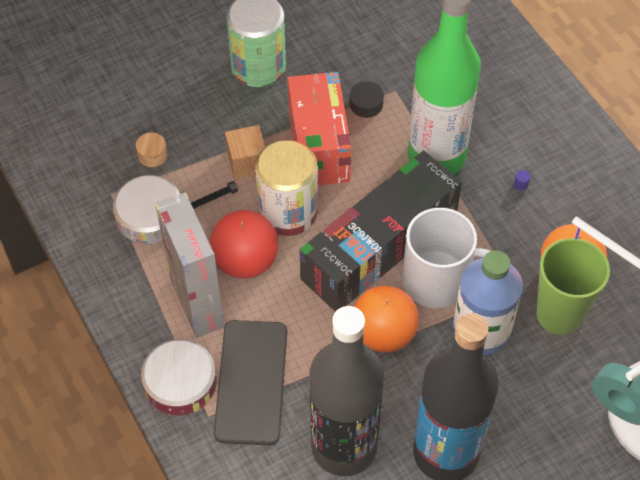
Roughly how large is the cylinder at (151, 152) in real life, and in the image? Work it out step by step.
Real size ≈ 4.3 cm
Edges: (151, 133), (151, 166)
Apparent size = 166 - 133 = 33 px
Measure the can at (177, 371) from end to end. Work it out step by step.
Real size ≈ 8.9 cm
Edges: (171, 340), (186, 414)
Apparent size = √((186 - 171)² + (414 - 340)²) = 76 px
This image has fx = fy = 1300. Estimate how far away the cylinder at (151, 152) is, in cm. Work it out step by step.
Depth = focal length × real size / apparent size = 1300 × 4.3 / 33 = 169.4 cm
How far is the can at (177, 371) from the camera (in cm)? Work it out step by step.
Depth = focal length × real size / apparent size = 1300 × 8.9 / 76 = 152.2 cm
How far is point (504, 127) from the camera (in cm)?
171.7
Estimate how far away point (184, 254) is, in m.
1.410
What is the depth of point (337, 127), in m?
1.619
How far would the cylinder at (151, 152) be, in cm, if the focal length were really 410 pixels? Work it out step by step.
Depth = focal length × real size / apparent size = 410 × 4.3 / 33 = 53.4 cm
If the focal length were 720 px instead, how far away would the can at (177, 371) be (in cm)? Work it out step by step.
Depth = focal length × real size / apparent size = 720 × 8.9 / 76 = 84.3 cm
